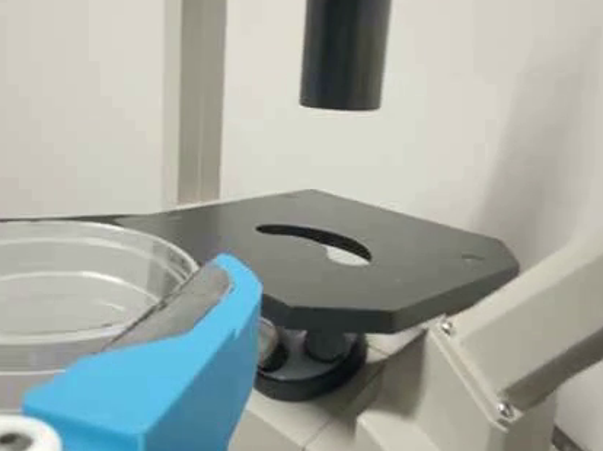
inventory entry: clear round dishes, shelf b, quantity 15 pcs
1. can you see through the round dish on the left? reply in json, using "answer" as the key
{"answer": "yes"}
2. How much farther from the viewer is point (217, 223) than the tube at (345, 25)? Roughly is fine.
7 cm
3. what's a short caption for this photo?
blue gripper and clear dish by a microscope stage
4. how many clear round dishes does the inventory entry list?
15 pcs
5. Point (542, 15) vs the stage at (386, 258): is the first one nearer the camera?
Nope
6. distance from the stage at (386, 258) to the tube at (345, 25)? Roughly is fine.
12 cm
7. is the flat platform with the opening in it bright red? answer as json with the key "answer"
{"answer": "no"}
8. Which has the larger depth value, point (45, 38) or point (133, 220)?
Point (45, 38)
